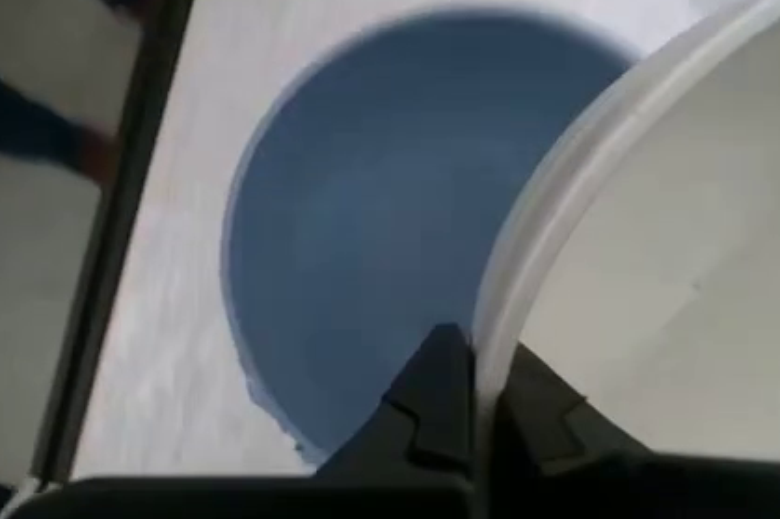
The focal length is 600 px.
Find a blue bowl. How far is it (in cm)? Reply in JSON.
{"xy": [404, 138], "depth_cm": 22.6}
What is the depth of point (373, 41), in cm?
18.5
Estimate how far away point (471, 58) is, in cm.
20.9
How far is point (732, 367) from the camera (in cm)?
12.7
